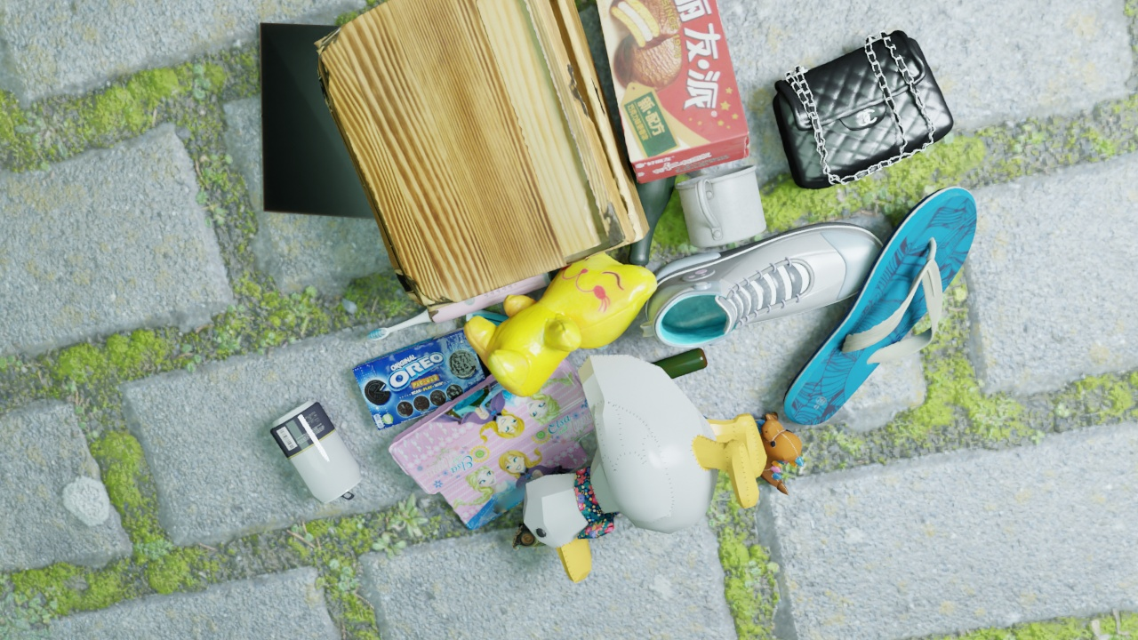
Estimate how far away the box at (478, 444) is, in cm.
94.5
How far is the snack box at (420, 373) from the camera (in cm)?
95.7
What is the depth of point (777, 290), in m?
0.777
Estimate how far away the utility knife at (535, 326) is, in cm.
93.7
